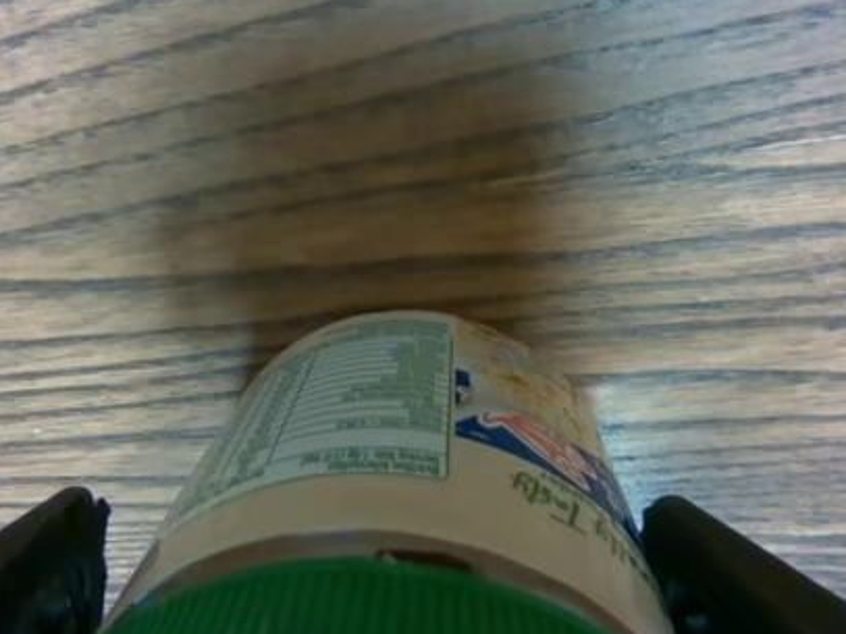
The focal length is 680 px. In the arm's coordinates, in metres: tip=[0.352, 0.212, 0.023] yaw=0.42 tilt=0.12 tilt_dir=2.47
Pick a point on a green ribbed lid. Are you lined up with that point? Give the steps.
Green ribbed lid: pixel (344, 605)
Where the gripper would land: (400, 422)
Gap right in the image ≈ -0.001 m
Gap up in the image ≈ 0.021 m, ignoring height (the point only appears below the landing spot because of the viewpoint)
Image right, in the arm's axes = (cos(yaw), sin(yaw)) = (cos(0.42), sin(0.42)) = (0.913, 0.408)
Image up, in the arm's axes = (-sin(yaw), cos(yaw)) = (-0.408, 0.913)
Move = gap right × image right + gap up × image up = -0.001 × (0.913, 0.408) + 0.021 × (-0.408, 0.913) = (-0.009, 0.019) m
Target = tip + move = (0.352, 0.212) + (-0.009, 0.019) = (0.343, 0.231) m
Length of the move = √((-0.009)² + 0.019²) = 0.021 m
Lined up (within 0.02 m)? 0.021 ≥ 0.02, so no
